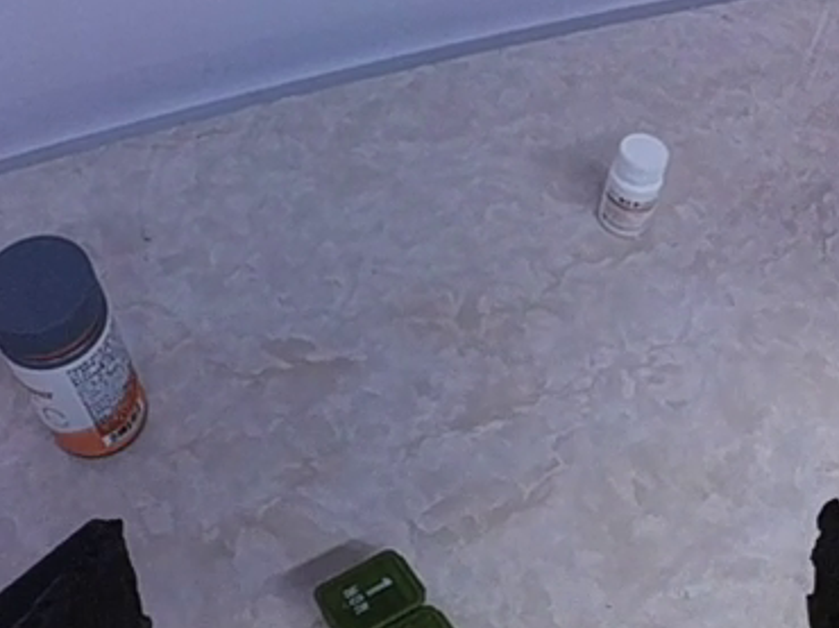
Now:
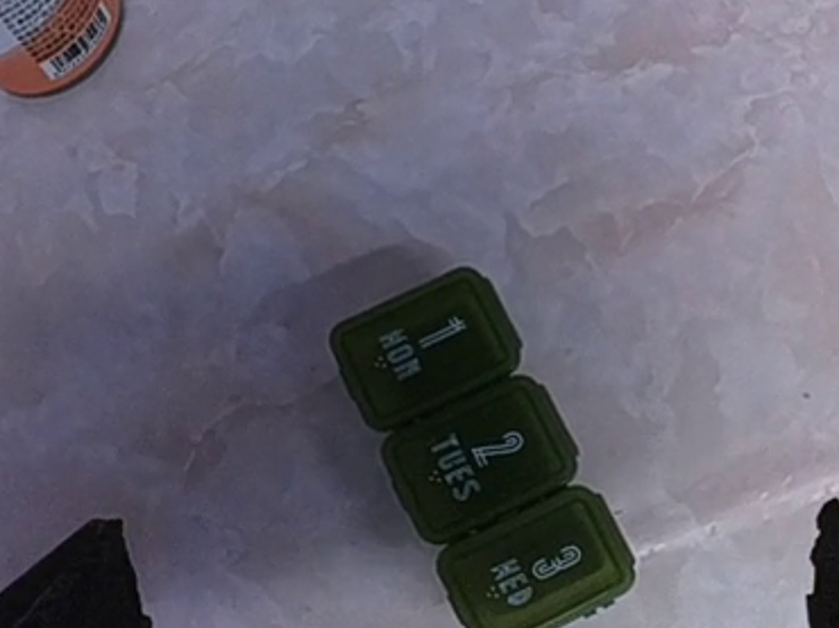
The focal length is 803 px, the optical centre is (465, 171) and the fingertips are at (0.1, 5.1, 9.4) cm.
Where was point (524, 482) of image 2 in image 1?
out of view
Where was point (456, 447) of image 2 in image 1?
out of view
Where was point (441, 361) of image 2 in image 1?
[380, 603]
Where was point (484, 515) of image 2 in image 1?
out of view
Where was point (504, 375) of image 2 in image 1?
[418, 606]
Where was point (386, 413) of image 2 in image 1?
out of view
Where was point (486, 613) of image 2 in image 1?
out of view
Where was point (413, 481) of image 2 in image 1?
out of view
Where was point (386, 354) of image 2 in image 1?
[348, 601]
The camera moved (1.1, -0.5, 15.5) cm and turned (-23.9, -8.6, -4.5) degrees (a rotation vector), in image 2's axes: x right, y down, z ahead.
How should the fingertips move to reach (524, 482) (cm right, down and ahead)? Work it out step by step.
Match in image 1: out of view, so can't triangulate
Estimated depth ~ 17.3 cm
Right of the camera ~ 1.3 cm
Down from the camera ~ 7.1 cm
From the fingertips = (right, down, depth) - fingertips = (1.3, 7.1, 17.3) - (0.1, 5.1, 9.4) = (1.2, 2.0, 7.9) cm
Is that point where the fingertips would close? no
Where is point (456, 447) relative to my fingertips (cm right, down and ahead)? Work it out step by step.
Match in image 1: out of view, so can't triangulate
Estimated depth ~ 17.5 cm
Right of the camera ~ -0.2 cm
Down from the camera ~ 6.3 cm
From the fingertips = (right, down, depth) - fingertips = (-0.2, 6.3, 17.5) - (0.1, 5.1, 9.4) = (-0.3, 1.2, 8.1) cm
Is that point where the fingertips would close? no
